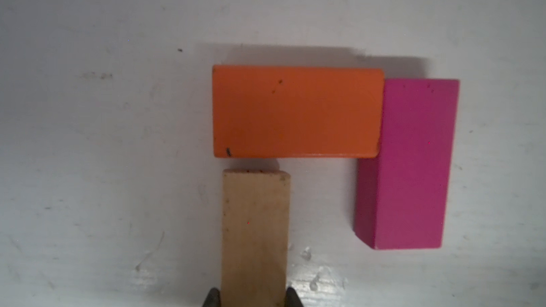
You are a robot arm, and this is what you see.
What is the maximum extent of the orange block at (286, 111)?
approx. 59 millimetres
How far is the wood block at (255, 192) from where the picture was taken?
approx. 81 millimetres
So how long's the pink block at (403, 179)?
approx. 59 millimetres
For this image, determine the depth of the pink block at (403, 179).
approx. 84 millimetres
